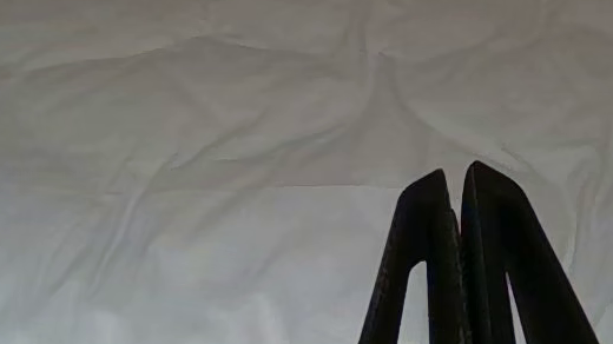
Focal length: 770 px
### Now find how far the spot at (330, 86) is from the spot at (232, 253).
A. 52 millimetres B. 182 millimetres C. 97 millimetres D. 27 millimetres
B. 182 millimetres

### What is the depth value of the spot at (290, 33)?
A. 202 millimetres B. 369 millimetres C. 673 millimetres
C. 673 millimetres

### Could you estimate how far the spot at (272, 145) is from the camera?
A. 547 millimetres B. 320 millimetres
A. 547 millimetres

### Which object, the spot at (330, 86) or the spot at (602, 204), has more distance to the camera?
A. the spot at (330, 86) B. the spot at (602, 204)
A. the spot at (330, 86)

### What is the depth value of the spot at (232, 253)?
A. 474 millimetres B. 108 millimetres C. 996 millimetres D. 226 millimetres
A. 474 millimetres

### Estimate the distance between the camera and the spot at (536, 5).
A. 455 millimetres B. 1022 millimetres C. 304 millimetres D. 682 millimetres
D. 682 millimetres

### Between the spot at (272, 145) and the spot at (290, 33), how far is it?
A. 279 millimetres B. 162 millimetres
B. 162 millimetres

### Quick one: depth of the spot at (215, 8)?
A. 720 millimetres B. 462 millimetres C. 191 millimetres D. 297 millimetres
A. 720 millimetres

